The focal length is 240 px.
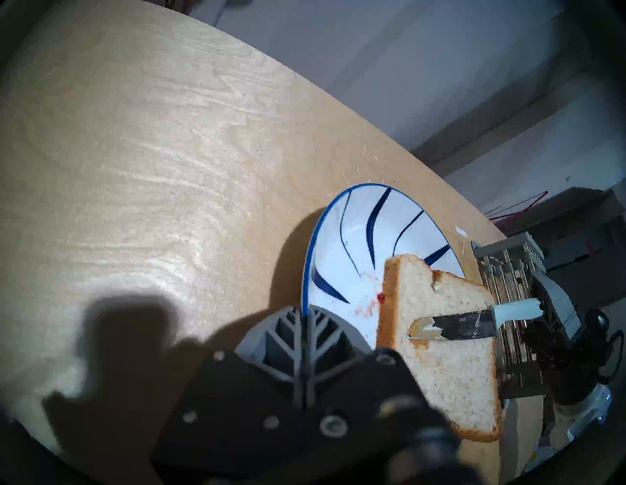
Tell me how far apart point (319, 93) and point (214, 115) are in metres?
0.147

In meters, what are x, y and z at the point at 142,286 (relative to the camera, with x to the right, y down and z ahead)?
(-0.076, 0.021, 0.101)

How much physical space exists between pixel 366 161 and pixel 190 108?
18.2cm

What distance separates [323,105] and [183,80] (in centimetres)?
14.9

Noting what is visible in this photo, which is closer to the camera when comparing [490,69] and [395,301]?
[395,301]

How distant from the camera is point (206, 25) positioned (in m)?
0.188

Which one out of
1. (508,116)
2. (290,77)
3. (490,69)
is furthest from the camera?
(508,116)

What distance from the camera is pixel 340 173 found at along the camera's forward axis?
0.222 metres

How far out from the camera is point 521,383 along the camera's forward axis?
0.277 metres

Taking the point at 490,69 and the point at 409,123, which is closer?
the point at 490,69

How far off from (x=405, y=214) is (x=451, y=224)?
0.185 m

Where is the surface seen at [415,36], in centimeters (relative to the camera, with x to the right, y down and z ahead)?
(53.6, -103.4, 101.3)

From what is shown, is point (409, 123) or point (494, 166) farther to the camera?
point (494, 166)

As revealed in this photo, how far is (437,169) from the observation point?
6.952 feet

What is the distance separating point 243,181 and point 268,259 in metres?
0.054

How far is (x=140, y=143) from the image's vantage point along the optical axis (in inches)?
4.78

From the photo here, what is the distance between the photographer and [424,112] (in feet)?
5.430

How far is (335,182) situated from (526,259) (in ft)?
1.096

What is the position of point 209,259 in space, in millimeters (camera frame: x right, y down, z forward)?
(-53, 10, 124)

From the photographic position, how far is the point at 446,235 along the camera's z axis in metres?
0.322

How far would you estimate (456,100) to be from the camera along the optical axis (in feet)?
5.060

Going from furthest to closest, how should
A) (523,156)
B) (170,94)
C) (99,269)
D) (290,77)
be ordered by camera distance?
(523,156) → (290,77) → (170,94) → (99,269)

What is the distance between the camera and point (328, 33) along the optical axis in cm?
117.6
